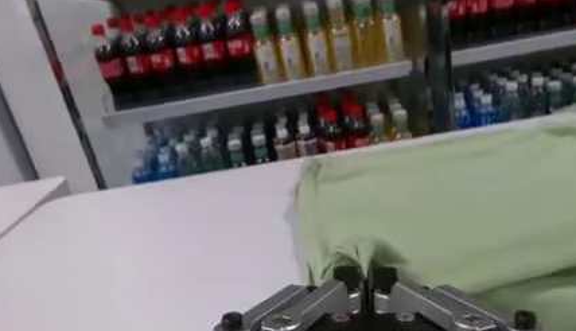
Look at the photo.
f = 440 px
Input: Distance of point (97,37) from the lens? Report lengths in meters. Answer in a sentence.
Output: I'd say 1.2m.
Input: Not the pixel distance, the real one: how far is point (241,291) from the bottle shelf seen at (311,34)? Report lengths in meters. Answer in a sentence. If it isn't there, say "none".
Output: The distance is about 1.0m.
Input: Locate the table with one point. If it isn't there, say "none".
Output: (108,275)
Input: distance camera point (181,65)
Report lengths in meters. Answer in a sentence.
Output: That's 1.2m.
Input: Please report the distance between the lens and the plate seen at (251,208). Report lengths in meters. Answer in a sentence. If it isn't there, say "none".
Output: none
